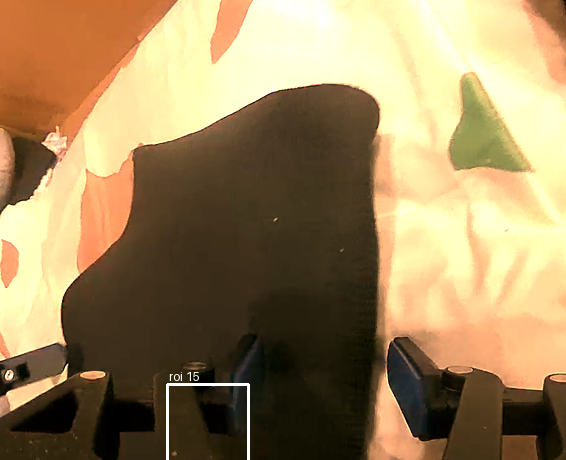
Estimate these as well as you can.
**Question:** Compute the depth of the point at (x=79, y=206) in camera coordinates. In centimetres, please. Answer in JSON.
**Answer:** {"estimate_cm": 51.4}

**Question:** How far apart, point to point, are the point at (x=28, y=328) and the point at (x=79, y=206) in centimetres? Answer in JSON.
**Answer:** {"estimate_cm": 24.4}

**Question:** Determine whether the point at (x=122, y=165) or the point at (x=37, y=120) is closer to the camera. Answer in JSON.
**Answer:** {"estimate": "point at (x=122, y=165)"}

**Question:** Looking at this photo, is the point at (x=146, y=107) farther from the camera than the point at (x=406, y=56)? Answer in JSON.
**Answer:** {"estimate": true}

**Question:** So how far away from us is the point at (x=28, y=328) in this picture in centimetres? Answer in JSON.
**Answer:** {"estimate_cm": 61.4}

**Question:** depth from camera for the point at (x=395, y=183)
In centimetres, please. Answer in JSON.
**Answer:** {"estimate_cm": 16.5}

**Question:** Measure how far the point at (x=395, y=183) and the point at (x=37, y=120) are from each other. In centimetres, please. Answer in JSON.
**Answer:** {"estimate_cm": 81.0}

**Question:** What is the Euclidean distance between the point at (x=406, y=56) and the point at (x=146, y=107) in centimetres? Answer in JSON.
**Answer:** {"estimate_cm": 29.6}

